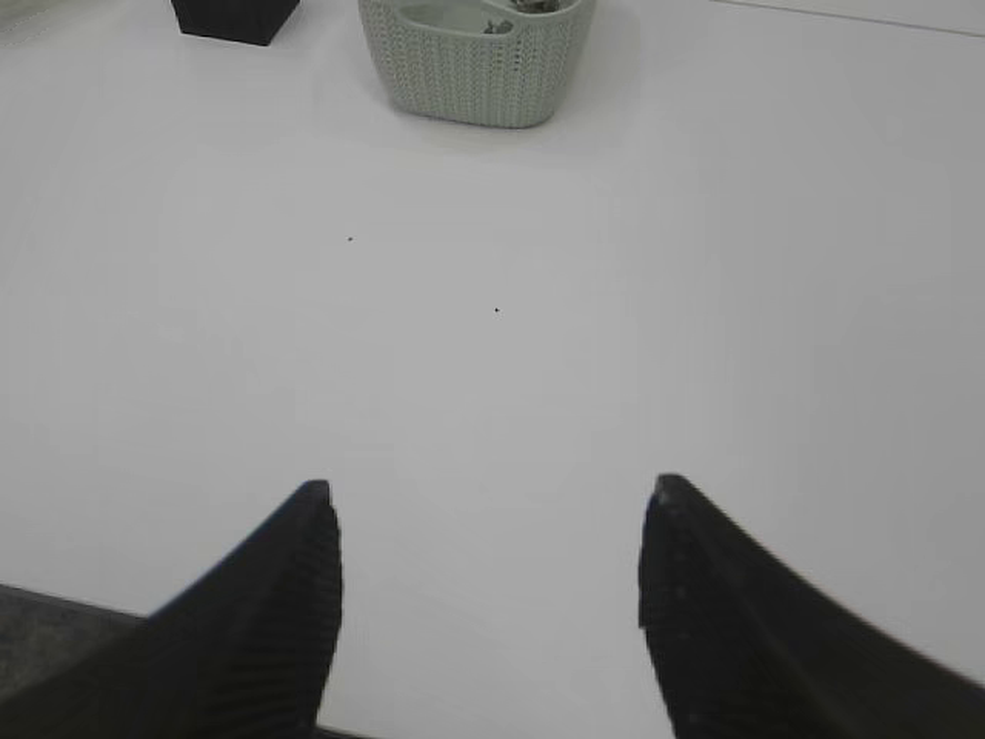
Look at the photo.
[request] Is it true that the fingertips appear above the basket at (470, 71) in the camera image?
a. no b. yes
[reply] a.
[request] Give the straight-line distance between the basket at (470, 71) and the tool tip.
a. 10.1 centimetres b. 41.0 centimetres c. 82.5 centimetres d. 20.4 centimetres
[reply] b.
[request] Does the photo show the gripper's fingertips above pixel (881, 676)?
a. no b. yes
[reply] b.
